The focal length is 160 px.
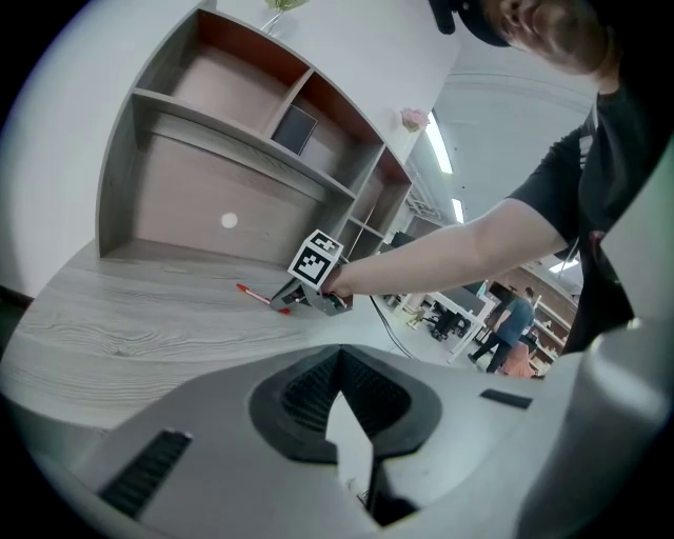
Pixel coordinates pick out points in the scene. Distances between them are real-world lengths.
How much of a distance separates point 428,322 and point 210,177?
10.539 feet

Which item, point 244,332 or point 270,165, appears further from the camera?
point 270,165

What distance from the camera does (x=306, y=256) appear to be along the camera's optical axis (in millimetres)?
270

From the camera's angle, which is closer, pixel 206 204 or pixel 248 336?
pixel 248 336

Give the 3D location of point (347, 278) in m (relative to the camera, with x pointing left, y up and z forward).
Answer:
(-0.011, -0.016, 0.306)

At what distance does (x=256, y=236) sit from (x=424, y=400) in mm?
528

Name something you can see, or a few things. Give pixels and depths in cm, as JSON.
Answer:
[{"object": "pen", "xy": [252, 293], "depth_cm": 33.5}]

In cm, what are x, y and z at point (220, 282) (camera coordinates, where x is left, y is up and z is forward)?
(27.6, -2.9, 31.2)

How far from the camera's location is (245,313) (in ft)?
0.93

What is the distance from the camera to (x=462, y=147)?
1553 millimetres

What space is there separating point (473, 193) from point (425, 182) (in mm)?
1095

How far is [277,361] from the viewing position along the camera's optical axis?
0.08 metres

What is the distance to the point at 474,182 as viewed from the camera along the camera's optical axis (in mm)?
2086

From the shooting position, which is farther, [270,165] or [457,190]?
[457,190]

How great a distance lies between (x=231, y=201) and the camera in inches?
14.27

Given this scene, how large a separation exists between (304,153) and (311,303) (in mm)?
437

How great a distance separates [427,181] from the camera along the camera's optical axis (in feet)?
10.01

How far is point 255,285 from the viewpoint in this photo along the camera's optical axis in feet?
1.22
